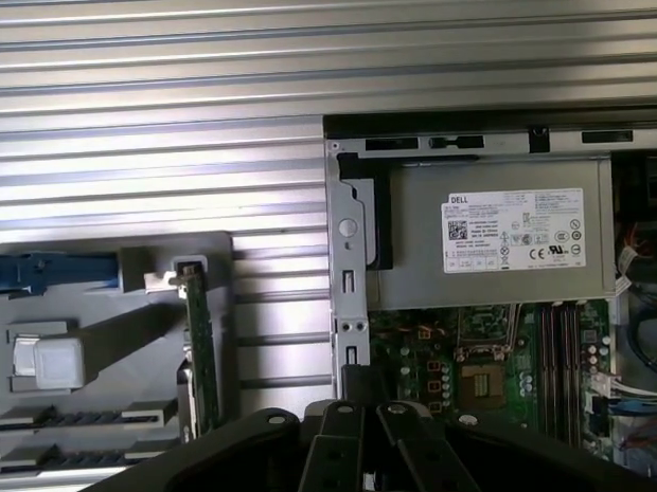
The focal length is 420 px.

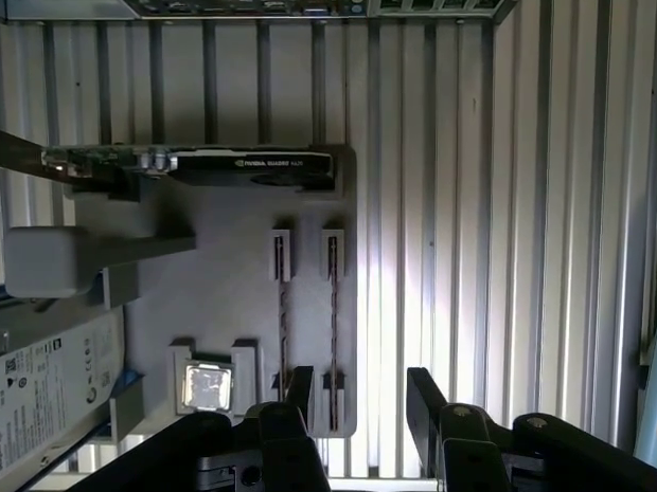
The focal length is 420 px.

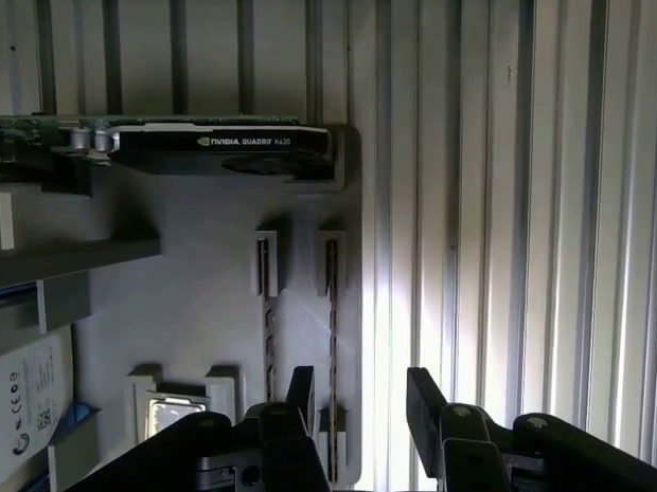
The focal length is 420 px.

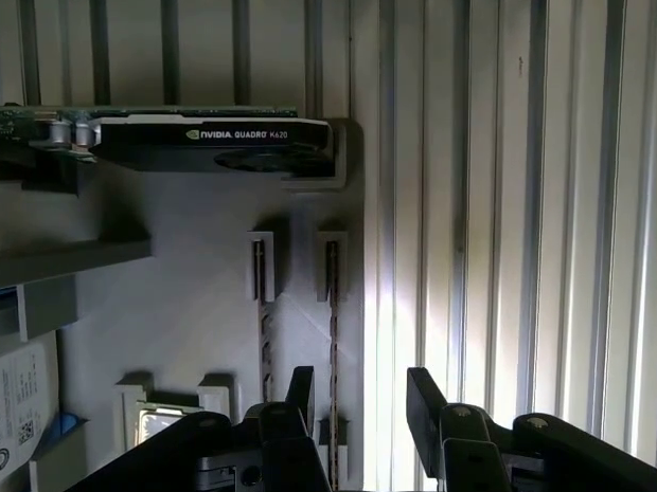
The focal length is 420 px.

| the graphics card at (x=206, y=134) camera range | 15.1 cm |
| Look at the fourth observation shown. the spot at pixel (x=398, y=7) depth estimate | 21.9 cm |
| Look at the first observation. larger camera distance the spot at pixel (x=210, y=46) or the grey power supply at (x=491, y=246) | The spot at pixel (x=210, y=46) |
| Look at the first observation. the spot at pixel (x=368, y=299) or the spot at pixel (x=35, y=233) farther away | The spot at pixel (x=35, y=233) |
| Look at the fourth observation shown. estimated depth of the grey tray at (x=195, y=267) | 22.8 cm |
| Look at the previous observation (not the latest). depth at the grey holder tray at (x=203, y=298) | 24.4 cm |
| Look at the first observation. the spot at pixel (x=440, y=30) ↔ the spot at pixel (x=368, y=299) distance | 27.9 cm |
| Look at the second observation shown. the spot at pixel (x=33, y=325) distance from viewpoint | 22.1 cm |
